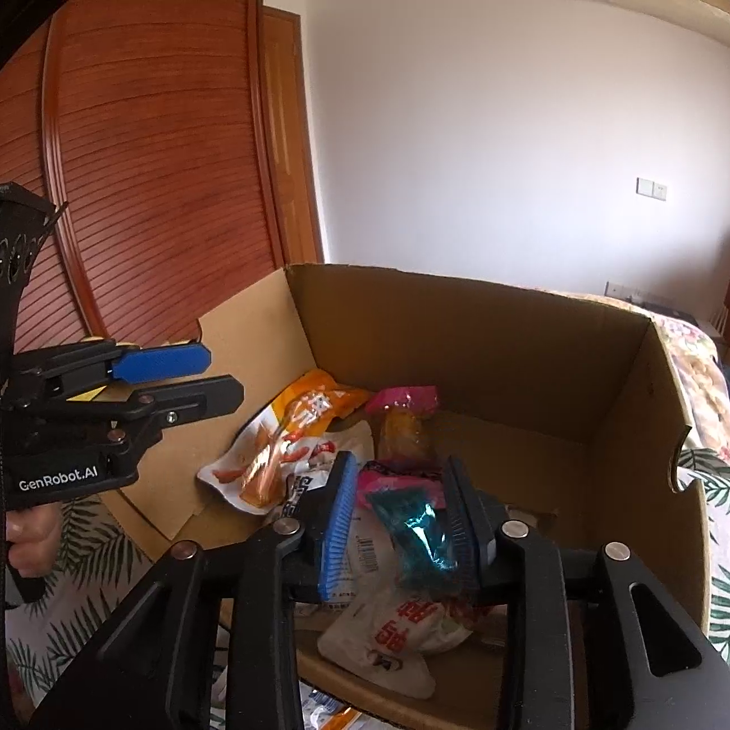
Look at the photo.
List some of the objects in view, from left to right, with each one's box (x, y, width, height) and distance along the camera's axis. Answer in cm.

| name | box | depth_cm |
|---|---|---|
| cardboard box | [104, 265, 605, 463] | 24.8 |
| orange snack package | [212, 369, 159, 141] | 27.3 |
| white red snack package | [318, 585, 153, 114] | 14.0 |
| pink snack package | [366, 386, 73, 86] | 24.0 |
| white wall switch | [636, 177, 18, 20] | 121.8 |

